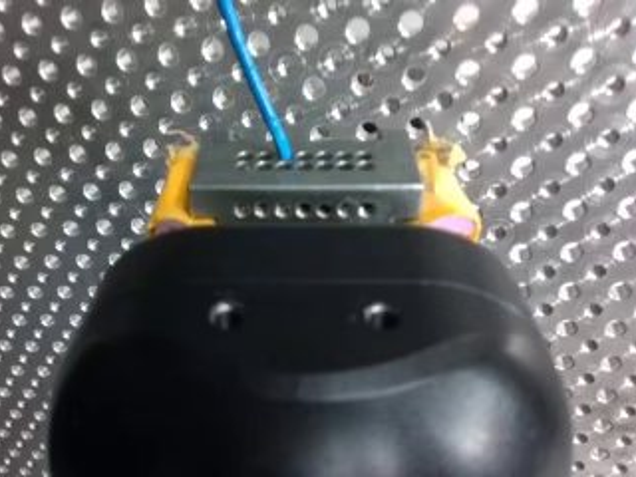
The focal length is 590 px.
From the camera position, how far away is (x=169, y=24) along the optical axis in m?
0.243

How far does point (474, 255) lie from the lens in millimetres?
91

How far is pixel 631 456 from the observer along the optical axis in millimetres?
310

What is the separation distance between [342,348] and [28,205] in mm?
282

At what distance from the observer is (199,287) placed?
8.1 cm

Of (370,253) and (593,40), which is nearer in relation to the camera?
(370,253)

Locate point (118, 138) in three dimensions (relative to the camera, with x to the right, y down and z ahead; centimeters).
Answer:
(-9.4, -4.7, 27.5)

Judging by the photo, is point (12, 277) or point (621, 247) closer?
point (621, 247)

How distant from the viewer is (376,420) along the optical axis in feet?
0.218

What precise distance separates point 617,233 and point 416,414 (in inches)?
8.53

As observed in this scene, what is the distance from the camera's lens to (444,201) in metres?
0.126

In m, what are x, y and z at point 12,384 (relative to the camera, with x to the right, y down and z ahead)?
(-0.202, 0.097, 0.384)

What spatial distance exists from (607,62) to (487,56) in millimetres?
41

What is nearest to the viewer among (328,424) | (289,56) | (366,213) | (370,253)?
(328,424)

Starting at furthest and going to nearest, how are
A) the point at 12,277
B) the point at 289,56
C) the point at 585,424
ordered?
1. the point at 12,277
2. the point at 585,424
3. the point at 289,56

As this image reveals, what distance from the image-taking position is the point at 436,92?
0.237 m

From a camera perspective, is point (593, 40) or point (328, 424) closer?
point (328, 424)

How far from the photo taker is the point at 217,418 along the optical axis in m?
0.067

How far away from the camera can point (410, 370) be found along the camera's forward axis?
2.76 inches

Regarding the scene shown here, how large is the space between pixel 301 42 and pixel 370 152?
124 mm

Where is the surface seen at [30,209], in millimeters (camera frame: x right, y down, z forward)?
(-151, -15, 306)
